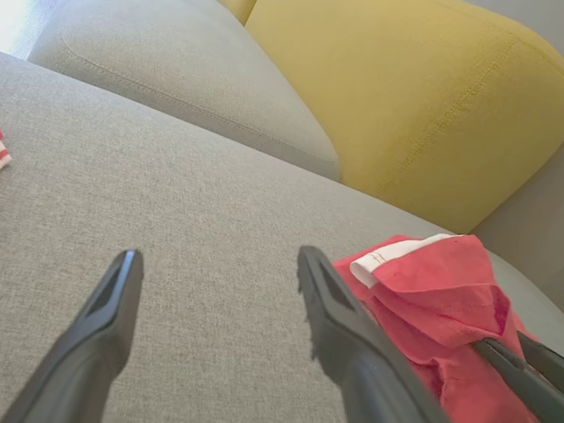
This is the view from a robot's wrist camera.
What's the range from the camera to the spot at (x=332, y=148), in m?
Approx. 0.816 m.
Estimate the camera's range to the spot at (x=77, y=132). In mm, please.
Approx. 276 mm.
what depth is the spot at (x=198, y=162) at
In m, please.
Approx. 0.340 m.
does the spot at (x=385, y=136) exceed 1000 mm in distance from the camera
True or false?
False.
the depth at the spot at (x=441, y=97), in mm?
Approx. 712 mm.
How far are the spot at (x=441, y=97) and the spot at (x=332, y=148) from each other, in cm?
Approx. 20.7 cm.
